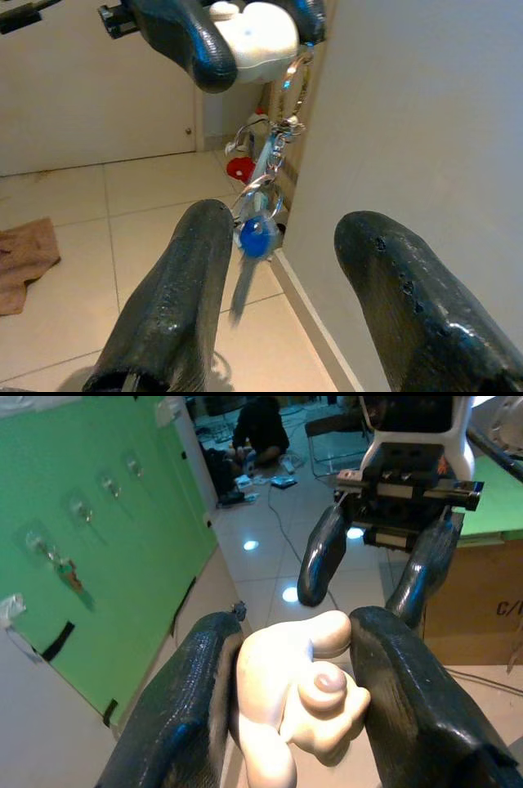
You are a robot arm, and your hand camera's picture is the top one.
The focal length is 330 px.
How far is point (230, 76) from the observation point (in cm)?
11.0

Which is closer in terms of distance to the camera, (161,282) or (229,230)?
(161,282)

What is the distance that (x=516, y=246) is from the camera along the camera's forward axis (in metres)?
0.417

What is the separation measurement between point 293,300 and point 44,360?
0.711 m

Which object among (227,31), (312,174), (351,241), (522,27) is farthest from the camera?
(312,174)

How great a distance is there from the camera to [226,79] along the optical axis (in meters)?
0.110

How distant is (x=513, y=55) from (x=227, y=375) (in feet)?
2.995

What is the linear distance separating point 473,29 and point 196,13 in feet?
1.498

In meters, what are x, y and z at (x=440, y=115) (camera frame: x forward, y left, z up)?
(0.489, -0.267, 0.114)

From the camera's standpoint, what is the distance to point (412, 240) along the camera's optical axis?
0.075m

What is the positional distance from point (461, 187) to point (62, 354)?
40.33 inches

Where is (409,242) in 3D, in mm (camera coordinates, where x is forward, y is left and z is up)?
(74, -34, -11)

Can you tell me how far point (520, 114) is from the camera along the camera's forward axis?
0.390 m

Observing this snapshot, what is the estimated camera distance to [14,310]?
965 mm

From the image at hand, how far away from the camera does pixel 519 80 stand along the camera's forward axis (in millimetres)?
386

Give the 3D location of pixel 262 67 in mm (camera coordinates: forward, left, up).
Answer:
(119, -1, 45)

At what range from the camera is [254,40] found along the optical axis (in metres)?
0.116

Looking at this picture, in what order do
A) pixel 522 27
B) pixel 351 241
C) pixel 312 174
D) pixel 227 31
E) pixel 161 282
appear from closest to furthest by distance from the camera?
1. pixel 161 282
2. pixel 351 241
3. pixel 227 31
4. pixel 522 27
5. pixel 312 174

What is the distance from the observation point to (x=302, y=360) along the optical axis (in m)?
0.950

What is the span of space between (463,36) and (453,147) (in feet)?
0.488

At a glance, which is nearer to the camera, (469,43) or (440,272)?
(440,272)

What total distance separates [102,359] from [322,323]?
38.47 inches

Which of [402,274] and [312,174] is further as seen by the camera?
[312,174]
